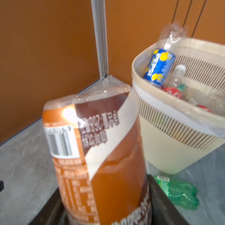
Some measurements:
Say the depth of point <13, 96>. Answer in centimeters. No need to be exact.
50 cm
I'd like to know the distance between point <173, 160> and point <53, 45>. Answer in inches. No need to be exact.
23 in
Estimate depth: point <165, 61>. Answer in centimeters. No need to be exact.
32 cm
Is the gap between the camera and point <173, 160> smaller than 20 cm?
No
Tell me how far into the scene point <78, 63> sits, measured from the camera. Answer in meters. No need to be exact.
0.65 m
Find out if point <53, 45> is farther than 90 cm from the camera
No
